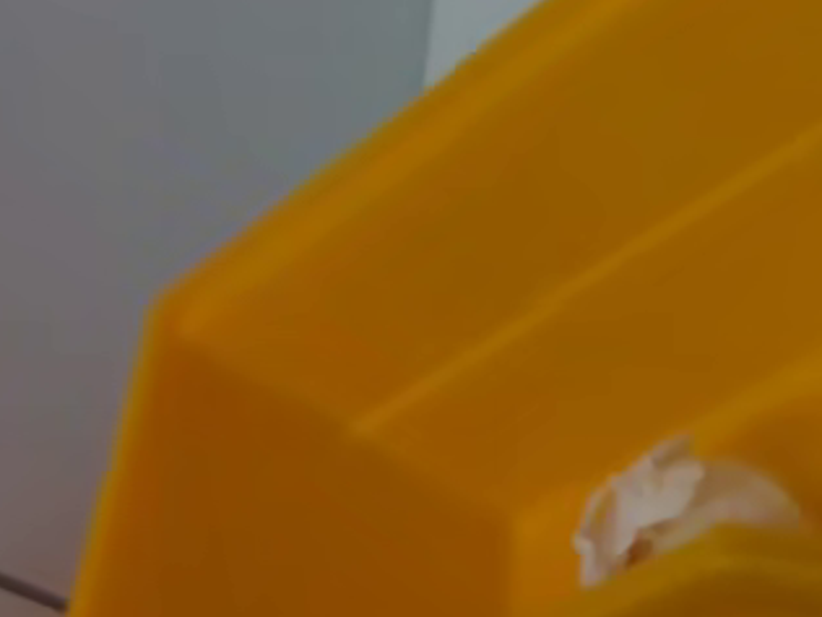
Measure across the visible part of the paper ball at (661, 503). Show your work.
Actual size ≈ 4.0 cm
Edges: (579, 528), (764, 474)
Apparent size = √((764 − 579)² + (528 − 474)²) = 193 px
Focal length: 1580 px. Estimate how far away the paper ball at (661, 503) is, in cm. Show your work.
Depth = focal length × actual size ÷ apparent size = 1580 × 4.0 ÷ 193 = 32.7 cm
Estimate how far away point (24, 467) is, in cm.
42.4
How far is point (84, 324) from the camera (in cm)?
46.1
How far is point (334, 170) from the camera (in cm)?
35.9
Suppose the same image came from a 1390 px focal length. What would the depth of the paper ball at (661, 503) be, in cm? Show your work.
Depth = focal length × actual size ÷ apparent size = 1390 × 4.0 ÷ 193 = 28.8 cm
